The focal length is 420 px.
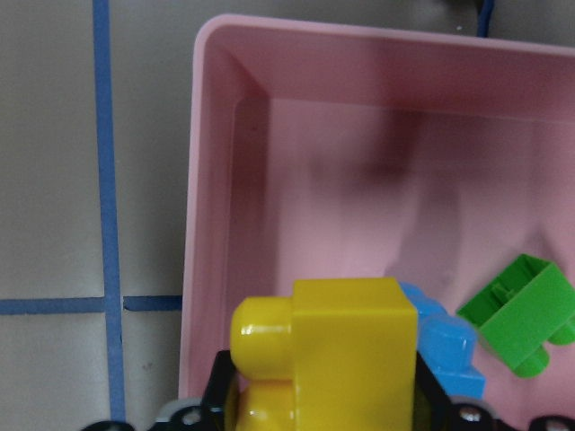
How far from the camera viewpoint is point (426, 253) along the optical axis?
0.289 m

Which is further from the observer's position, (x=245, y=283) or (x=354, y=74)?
(x=245, y=283)

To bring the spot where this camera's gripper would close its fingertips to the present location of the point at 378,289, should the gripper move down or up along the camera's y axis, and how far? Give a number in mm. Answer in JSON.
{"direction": "up", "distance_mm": 32}

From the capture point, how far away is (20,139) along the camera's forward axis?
0.265m

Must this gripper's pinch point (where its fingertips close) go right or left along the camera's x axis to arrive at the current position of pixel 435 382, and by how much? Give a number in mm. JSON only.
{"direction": "right", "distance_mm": 32}

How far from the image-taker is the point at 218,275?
0.851 feet

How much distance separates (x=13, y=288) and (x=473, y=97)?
1.041 ft

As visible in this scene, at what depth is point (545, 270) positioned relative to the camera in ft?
0.858

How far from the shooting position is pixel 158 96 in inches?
10.61

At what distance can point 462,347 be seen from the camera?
0.645ft

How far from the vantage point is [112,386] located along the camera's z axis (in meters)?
0.284

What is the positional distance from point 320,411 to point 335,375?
0.013 meters

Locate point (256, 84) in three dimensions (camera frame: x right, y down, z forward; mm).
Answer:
(-20, -80, 251)

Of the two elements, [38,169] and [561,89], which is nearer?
[561,89]

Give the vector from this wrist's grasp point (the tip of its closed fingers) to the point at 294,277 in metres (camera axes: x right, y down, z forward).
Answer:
(-0.009, -0.017, 0.123)

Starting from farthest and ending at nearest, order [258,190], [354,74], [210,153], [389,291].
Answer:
[258,190] > [354,74] > [210,153] > [389,291]

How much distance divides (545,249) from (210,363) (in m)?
0.242

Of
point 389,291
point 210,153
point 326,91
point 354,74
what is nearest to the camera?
point 389,291

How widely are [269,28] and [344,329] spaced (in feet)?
0.415

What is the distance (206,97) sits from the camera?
18.4 cm

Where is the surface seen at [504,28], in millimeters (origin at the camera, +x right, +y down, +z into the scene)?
(146, -129, 283)

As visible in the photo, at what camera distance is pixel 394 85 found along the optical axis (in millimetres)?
241

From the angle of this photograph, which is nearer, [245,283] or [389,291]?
[389,291]

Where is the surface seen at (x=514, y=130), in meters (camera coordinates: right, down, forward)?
(0.155, -0.060, 0.287)

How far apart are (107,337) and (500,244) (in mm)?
278

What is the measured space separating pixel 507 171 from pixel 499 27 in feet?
0.321

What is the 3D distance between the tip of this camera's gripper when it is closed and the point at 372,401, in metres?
0.031
